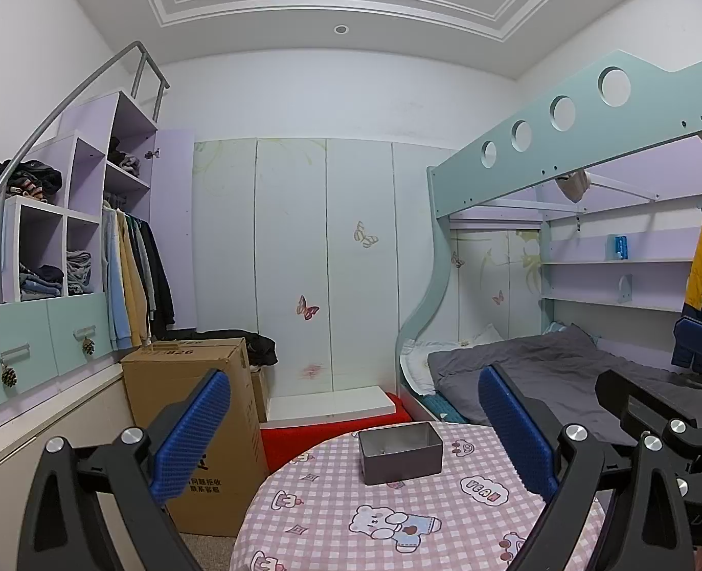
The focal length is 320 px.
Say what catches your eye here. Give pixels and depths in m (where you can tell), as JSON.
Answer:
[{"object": "small grey open box", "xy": [400, 452]}, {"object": "pink checked cloth", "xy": [353, 541], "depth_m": 0.337}, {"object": "cardboard box", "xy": [189, 372], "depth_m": 0.917}]

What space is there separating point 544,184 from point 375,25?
1583 millimetres

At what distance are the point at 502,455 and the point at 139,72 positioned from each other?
2.072 m

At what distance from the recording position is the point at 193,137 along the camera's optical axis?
58.29 inches

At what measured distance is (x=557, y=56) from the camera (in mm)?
1441

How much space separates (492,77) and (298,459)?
8.918 feet

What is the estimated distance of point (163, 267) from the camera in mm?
1450

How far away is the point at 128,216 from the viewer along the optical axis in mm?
1156

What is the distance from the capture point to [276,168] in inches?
64.85

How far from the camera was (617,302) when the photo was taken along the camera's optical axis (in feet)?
4.208

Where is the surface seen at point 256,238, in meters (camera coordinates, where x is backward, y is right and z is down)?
(-1.640, -0.505, -0.250)

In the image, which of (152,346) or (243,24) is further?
(243,24)

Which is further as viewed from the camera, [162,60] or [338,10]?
[162,60]

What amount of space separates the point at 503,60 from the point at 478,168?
136.9 cm

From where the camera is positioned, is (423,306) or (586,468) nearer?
(586,468)

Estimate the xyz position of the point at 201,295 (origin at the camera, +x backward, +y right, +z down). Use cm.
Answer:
(-158.5, -80.8, 5.7)

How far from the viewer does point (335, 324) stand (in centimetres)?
173.7

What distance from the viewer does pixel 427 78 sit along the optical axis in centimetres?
183.0
